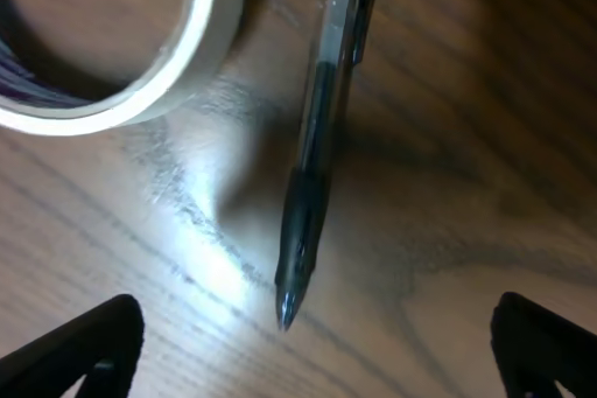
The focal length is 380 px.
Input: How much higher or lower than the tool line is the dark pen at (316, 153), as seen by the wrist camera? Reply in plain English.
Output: Estimate: 3.3cm up.
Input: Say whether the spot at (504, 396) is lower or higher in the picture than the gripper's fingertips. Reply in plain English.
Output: The spot at (504, 396) is lower in the picture.
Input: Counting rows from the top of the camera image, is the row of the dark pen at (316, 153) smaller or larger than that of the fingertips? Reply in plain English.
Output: The row number is smaller for the dark pen at (316, 153).
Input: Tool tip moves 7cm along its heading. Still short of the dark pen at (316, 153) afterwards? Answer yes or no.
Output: No
